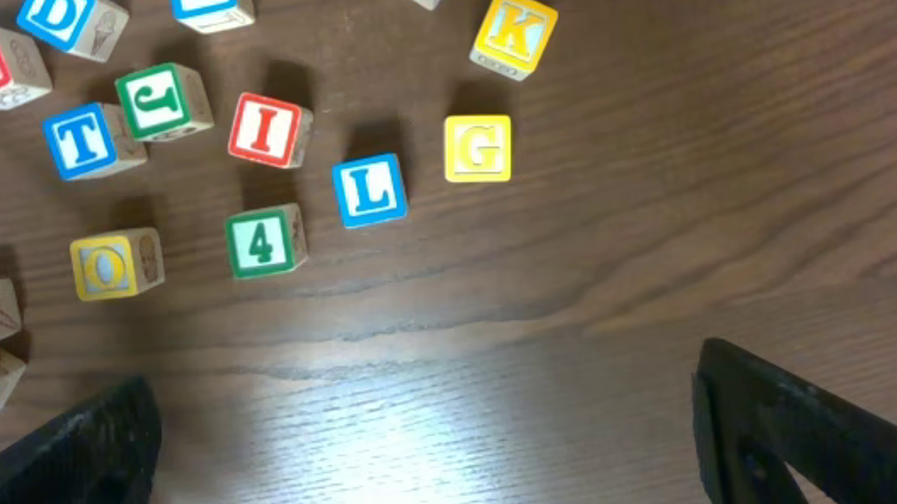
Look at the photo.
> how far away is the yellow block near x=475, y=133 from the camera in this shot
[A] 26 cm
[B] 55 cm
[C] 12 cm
A
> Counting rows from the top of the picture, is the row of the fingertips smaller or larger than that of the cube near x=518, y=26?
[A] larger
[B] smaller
A
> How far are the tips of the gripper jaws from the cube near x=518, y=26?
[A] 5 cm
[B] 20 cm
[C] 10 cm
B
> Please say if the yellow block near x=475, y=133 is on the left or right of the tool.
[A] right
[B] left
A
